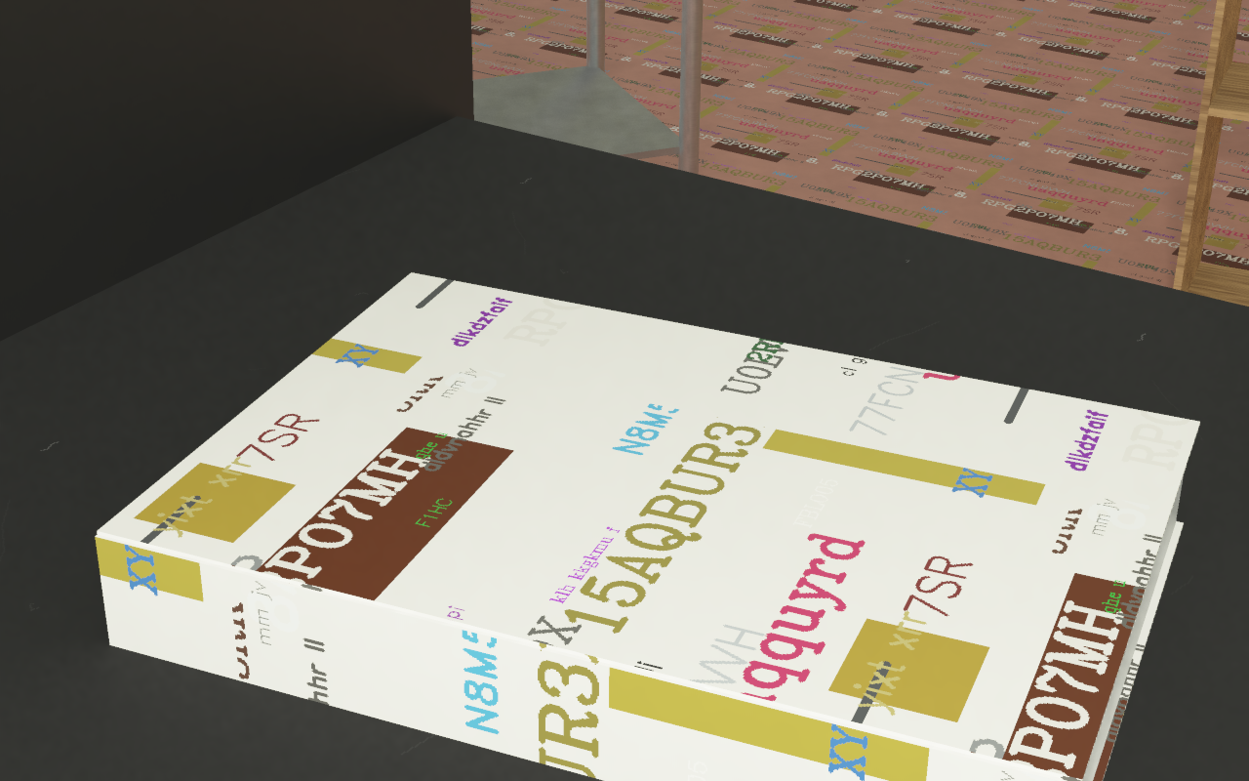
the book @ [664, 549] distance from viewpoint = 19 inches
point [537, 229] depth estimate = 29 inches
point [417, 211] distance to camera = 30 inches
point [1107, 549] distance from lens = 19 inches
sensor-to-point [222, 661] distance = 19 inches
